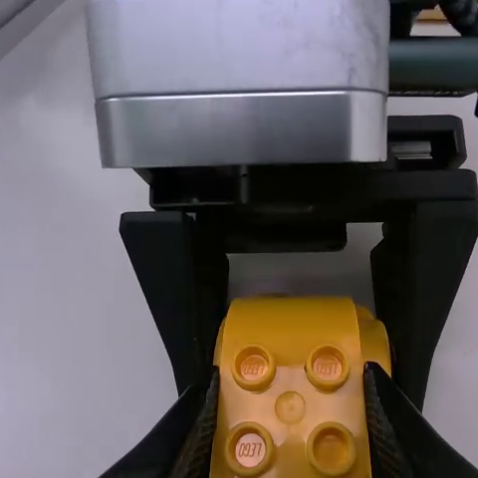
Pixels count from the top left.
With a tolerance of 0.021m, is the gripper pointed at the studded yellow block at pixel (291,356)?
yes
